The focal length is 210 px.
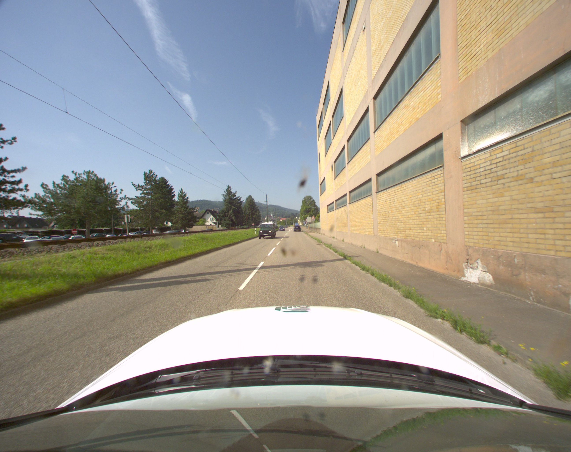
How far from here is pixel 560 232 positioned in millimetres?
3249

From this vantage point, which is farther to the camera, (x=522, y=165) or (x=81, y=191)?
(x=81, y=191)

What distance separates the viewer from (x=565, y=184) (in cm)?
316

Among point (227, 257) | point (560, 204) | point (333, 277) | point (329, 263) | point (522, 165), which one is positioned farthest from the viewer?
point (227, 257)

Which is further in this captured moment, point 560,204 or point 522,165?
point 522,165

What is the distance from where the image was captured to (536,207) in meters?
3.54

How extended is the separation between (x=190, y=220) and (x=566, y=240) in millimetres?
54197

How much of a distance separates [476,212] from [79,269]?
34.0ft

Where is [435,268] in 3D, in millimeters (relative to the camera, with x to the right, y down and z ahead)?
(4219, 1254, 6164)

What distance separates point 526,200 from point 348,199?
1224 centimetres

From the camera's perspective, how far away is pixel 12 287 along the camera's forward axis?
4.53 m

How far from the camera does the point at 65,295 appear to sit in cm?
478

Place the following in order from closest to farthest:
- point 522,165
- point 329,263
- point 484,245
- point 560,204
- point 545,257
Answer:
point 560,204 < point 545,257 < point 522,165 < point 484,245 < point 329,263

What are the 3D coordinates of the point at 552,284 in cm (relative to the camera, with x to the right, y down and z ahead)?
(414, 92, 336)

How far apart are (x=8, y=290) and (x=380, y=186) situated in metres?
12.1

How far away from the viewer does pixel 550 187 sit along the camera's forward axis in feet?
11.0

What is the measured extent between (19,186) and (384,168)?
2790 centimetres

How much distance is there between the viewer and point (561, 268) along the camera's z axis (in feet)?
10.7

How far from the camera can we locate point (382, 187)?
33.0 feet

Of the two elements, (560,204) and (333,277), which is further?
(333,277)

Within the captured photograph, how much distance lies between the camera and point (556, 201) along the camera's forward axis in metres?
3.27

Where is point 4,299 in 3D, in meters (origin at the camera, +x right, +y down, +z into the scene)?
(-5.22, 1.35, 3.91)

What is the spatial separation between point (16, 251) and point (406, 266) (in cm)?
1277
